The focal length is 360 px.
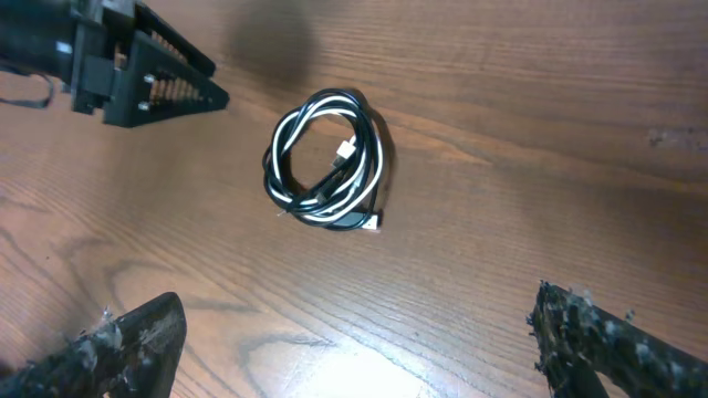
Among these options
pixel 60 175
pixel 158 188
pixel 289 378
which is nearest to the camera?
pixel 289 378

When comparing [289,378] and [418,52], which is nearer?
[289,378]

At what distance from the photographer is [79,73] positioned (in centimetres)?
22.8

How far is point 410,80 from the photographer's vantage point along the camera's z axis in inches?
13.25

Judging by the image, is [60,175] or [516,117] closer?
[516,117]

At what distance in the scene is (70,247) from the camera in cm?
45.7

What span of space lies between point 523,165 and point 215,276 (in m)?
0.30

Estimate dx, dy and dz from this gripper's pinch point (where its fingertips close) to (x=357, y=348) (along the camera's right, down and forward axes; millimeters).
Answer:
(6, 90, 201)

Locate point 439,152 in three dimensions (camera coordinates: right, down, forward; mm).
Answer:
(77, -39, 310)

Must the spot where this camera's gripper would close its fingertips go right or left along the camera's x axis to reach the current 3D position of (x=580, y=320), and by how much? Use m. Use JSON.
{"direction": "right", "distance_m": 0.051}

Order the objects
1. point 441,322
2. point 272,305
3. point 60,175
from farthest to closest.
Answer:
point 60,175 > point 272,305 > point 441,322

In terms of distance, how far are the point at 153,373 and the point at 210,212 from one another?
0.32 m

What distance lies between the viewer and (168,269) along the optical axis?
0.39 metres

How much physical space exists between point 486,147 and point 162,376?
0.908ft

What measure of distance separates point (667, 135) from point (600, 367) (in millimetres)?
263

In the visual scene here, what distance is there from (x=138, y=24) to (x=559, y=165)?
1.164ft

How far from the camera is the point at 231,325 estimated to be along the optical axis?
34.4cm

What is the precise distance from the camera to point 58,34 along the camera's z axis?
23.1 cm

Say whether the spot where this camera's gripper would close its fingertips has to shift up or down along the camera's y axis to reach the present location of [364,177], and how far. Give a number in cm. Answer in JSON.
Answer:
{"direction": "up", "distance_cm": 5.1}

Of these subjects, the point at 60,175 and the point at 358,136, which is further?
the point at 60,175

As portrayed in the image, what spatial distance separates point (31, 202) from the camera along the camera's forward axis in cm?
50.9

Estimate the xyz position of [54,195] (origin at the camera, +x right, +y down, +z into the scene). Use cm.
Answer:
(-41.1, -0.3, 49.4)

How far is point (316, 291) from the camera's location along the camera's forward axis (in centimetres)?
32.1

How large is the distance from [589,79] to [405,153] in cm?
15.5

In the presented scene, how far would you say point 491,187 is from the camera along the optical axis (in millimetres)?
287

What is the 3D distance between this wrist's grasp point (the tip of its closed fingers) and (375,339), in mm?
215

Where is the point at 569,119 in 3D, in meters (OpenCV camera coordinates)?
(0.171, -0.060, 0.279)
